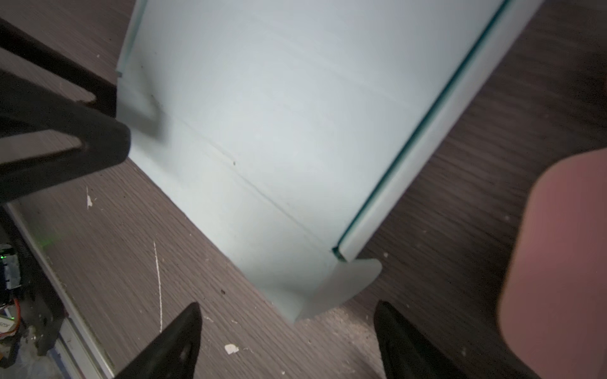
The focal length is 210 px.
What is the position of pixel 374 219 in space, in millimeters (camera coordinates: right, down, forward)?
(29, 9, 71)

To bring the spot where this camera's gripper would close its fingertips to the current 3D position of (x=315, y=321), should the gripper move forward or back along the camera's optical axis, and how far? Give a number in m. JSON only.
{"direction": "forward", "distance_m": 0.027}

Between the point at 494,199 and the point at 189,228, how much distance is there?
17.6 cm

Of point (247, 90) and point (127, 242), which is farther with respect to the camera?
point (127, 242)

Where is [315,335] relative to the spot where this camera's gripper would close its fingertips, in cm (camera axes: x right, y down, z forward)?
(1.6, 2.7, 2.7)

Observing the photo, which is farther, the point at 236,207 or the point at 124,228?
the point at 124,228

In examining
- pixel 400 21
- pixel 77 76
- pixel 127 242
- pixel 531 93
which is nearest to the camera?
pixel 400 21

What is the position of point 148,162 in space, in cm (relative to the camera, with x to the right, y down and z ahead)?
(-7.6, -1.5, 11.6)

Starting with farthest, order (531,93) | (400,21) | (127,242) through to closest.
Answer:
1. (127,242)
2. (531,93)
3. (400,21)

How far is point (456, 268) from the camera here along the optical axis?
96mm

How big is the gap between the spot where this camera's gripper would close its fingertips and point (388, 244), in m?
0.06

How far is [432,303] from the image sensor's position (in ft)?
0.33

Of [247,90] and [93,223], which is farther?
[93,223]

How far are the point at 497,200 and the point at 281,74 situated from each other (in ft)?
0.34

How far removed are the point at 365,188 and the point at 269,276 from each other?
0.166 ft

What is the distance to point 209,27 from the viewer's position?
92 mm

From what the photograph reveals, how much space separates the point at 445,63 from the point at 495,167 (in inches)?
2.26

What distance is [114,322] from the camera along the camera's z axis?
0.20 m

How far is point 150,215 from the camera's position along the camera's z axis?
0.17 meters

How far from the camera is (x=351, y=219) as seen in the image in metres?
0.07

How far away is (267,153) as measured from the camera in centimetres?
8.3

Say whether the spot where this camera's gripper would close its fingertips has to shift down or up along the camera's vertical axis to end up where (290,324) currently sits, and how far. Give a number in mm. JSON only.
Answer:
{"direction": "down", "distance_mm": 25}

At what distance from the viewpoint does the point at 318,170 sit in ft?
0.25

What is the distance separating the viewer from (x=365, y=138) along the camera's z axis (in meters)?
0.07

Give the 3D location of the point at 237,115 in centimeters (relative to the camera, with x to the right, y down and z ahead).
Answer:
(-2.1, -2.9, 8.8)

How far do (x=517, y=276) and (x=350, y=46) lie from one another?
0.320ft

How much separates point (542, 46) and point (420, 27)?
65mm
